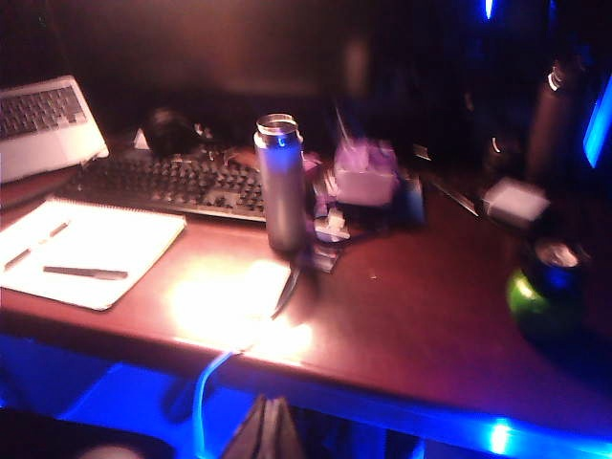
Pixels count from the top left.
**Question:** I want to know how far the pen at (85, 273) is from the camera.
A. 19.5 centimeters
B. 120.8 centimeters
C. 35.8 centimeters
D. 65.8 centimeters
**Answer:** D. 65.8 centimeters

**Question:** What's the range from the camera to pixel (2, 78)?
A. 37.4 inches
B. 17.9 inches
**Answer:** A. 37.4 inches

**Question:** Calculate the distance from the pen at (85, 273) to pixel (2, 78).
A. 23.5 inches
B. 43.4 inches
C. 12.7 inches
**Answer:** A. 23.5 inches

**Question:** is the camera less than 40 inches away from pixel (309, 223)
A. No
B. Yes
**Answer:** B. Yes

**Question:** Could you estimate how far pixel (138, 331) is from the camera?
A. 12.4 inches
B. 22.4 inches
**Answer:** B. 22.4 inches

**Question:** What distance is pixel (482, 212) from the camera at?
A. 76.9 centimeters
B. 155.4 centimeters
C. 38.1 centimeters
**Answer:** A. 76.9 centimeters

